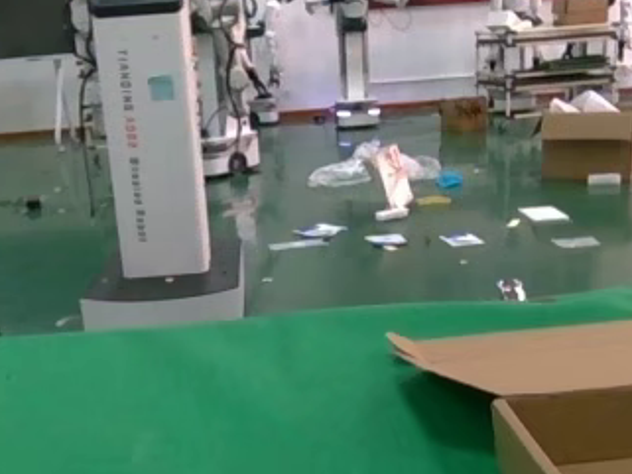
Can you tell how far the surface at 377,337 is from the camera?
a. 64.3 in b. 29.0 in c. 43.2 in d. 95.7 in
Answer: b.
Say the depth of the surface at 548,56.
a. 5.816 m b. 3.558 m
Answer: a.
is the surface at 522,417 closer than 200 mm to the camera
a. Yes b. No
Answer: b.
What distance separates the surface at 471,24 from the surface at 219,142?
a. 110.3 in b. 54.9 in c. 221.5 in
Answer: a.
